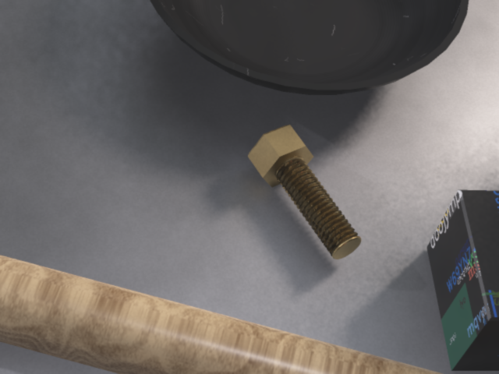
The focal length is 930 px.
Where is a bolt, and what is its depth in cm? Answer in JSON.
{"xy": [303, 188], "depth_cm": 31.9}
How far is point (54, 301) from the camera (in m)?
0.270
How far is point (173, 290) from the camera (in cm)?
30.6
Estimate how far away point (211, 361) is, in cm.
26.7
